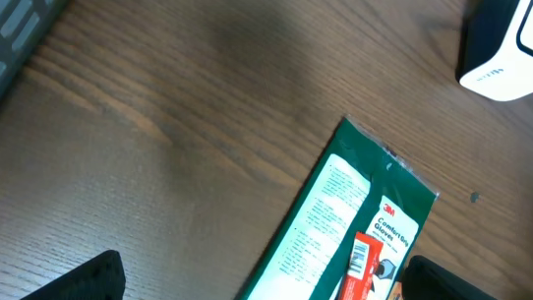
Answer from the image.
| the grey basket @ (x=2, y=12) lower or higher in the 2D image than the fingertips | higher |
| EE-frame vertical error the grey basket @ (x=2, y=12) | up: 7 cm |
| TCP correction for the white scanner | right: 26 cm / up: 5 cm |
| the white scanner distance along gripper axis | 29 cm |
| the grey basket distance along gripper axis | 10 cm |
